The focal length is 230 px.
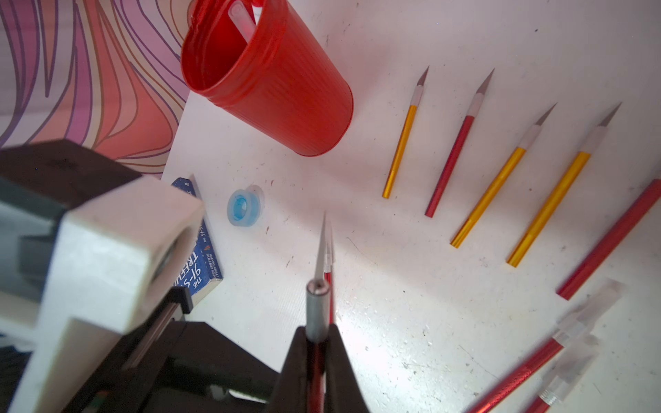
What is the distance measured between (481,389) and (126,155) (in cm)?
66.5

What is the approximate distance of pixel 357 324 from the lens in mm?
249

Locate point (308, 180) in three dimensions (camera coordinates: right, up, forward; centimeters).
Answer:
(-1.3, 3.1, 30.4)

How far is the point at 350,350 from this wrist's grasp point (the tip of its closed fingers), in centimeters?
18.3

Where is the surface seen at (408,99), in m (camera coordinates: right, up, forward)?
(0.098, 0.108, 0.252)

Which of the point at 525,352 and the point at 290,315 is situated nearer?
the point at 525,352

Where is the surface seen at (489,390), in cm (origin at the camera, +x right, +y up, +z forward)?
(14.0, -14.1, 18.9)

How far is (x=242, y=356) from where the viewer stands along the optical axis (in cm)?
11.0

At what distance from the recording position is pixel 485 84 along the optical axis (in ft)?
0.70

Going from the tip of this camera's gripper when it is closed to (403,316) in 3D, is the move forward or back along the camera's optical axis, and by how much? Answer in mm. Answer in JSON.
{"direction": "forward", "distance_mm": 133}

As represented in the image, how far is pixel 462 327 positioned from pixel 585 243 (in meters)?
0.11

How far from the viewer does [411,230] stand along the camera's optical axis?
9.21 inches

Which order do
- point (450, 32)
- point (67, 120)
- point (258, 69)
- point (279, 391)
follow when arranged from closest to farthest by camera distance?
point (279, 391), point (258, 69), point (450, 32), point (67, 120)

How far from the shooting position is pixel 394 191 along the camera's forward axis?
24.7 centimetres

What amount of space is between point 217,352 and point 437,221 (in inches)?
8.05

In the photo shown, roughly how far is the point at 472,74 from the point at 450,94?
0.95 inches

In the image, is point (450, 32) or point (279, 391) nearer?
point (279, 391)

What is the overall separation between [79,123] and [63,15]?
157mm

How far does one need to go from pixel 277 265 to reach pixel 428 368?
0.20 metres

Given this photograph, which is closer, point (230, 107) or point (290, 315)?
point (230, 107)

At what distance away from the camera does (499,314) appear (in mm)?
192

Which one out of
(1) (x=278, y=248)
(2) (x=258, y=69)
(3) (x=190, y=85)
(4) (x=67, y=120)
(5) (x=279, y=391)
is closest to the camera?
(5) (x=279, y=391)

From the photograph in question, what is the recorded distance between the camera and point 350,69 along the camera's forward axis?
11.57 inches

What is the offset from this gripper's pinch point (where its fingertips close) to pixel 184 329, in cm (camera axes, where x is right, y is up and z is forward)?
(-6.5, -0.5, 1.6)

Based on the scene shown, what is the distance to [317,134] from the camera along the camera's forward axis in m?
0.26

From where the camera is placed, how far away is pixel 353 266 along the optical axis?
25.9 centimetres

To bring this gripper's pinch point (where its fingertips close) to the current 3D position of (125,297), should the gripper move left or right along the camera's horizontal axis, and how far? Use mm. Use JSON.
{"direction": "left", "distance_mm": 50}
